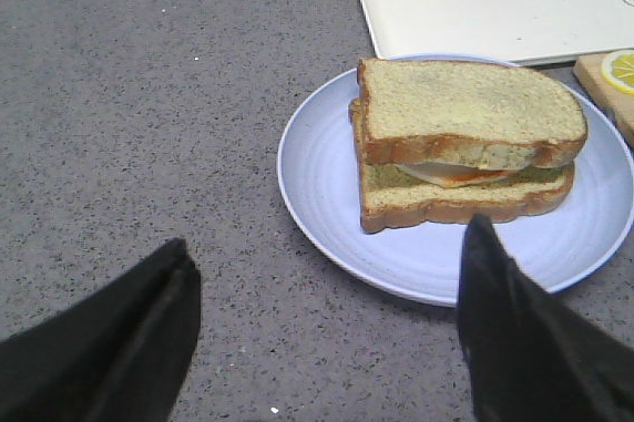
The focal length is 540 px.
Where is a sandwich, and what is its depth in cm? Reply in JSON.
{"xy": [458, 140], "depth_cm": 31.2}
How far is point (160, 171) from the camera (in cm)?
39.8
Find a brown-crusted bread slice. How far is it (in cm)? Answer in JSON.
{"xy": [468, 113], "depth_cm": 33.6}
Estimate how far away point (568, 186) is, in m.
0.340
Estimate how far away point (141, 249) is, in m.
0.348
